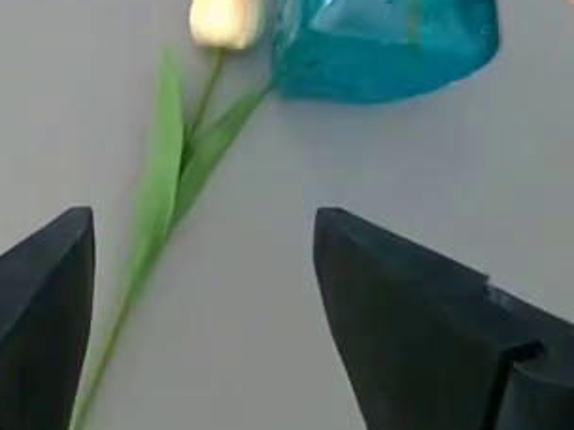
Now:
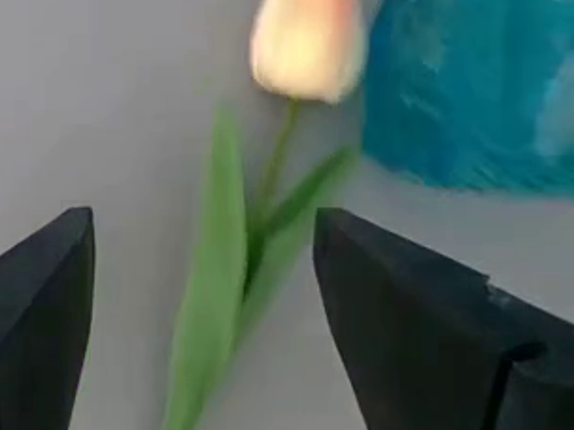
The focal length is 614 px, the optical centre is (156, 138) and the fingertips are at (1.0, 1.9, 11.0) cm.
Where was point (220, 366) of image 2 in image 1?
[165, 227]
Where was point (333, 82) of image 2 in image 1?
[239, 35]
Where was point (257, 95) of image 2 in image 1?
[193, 47]
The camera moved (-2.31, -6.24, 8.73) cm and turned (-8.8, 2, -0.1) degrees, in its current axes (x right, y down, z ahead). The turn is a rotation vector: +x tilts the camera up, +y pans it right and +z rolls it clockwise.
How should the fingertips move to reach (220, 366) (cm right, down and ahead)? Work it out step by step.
Match in image 1: (165, 227)
Lens distortion: small
Corrected for the turn = (165, 227) rotated by (8.8, -2, 0.1) degrees = (143, 132)
Parallax in y = 132 - 366 = -234 px
Pixels from centre = 132 - 138 = -6 px
Depth = (focal length · move down - pixels from centre · move ahead) / parallax = (614 · (-6.24) - (-6) · 8.73) / (-234) = (-3831.36 - (-52.38)) / (-234) = -3778.98 / (-234) = 16.1 cm
Right of the camera = (x - centre x) · depth / focal length = (220 - 156) · 16.1 / 614 = 1.7 cm
Down from the camera = (y - centre y) · depth / focal length = (366 - 138) · 16.1 / 614 = 6.0 cm
Offset = (right, down, depth) - fingertips = (1.7, 6.0, 16.1) - (1.0, 1.9, 11.0) = (0.7, 4.1, 5.1) cm
Between the fingers? no
